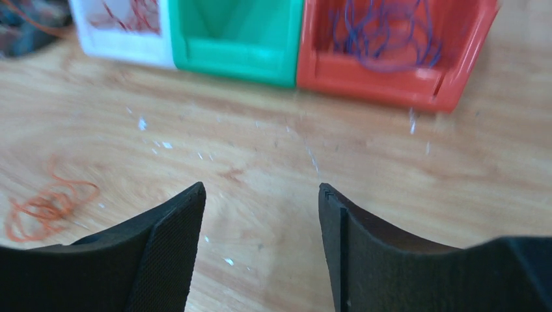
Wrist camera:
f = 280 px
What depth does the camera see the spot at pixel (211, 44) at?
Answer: The depth is 0.25 m.
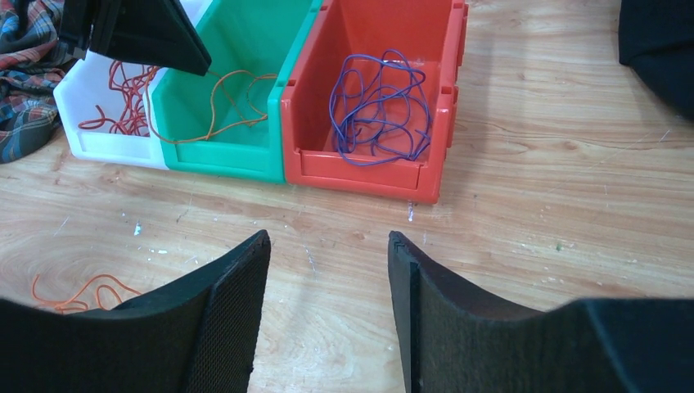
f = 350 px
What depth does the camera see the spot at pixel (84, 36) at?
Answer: The depth is 0.24 m.
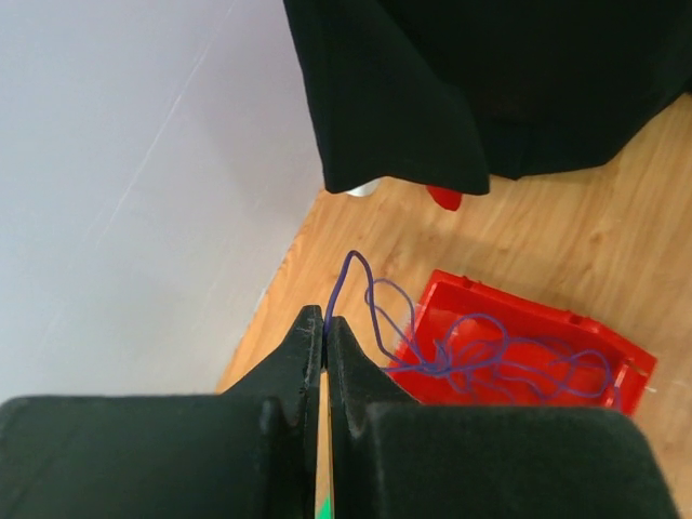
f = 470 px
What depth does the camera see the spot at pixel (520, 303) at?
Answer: The depth is 0.38 m.
